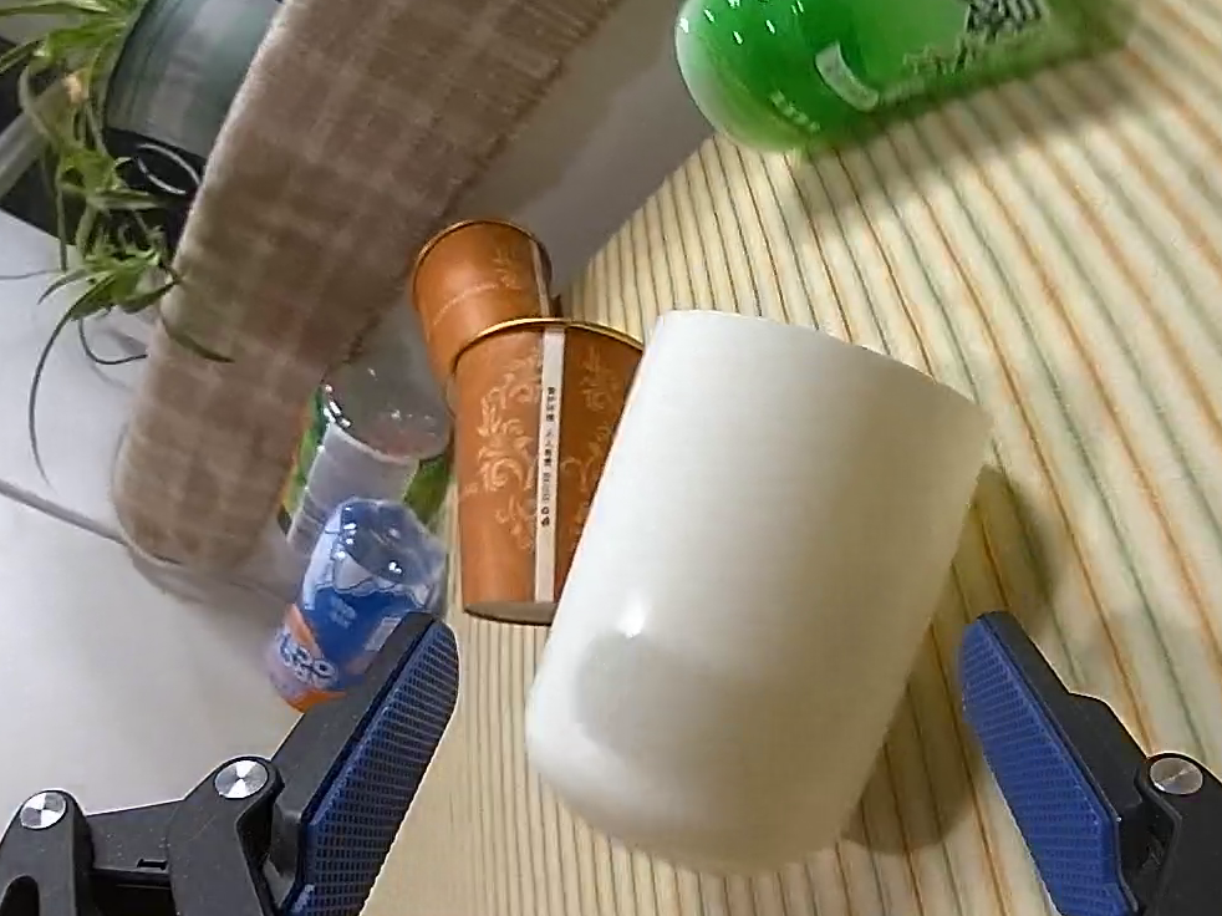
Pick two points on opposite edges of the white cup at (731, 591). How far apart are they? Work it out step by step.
Physical size ≈ 6.5 cm
Edges: (580, 539), (915, 655)
Apparent size = √((915 − 580)² + (655 − 539)²) = 355 px
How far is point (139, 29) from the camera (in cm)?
34.7
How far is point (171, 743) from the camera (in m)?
0.48
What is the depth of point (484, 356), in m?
0.23
